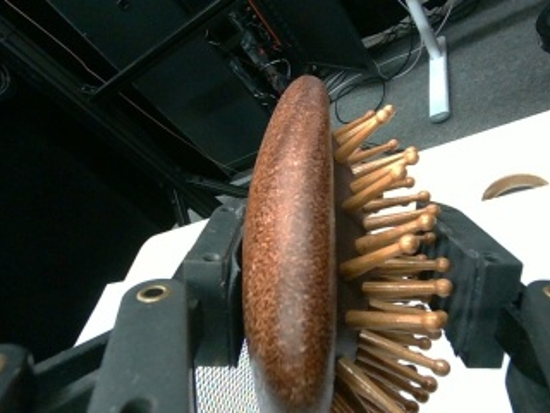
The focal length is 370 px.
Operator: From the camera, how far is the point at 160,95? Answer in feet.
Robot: 4.8
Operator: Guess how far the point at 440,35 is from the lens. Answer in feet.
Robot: 5.2
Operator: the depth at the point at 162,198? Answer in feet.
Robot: 5.5
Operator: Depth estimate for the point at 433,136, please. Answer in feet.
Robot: 4.1
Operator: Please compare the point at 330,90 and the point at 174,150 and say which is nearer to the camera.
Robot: point at 174,150
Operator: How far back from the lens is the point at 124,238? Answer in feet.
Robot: 5.0
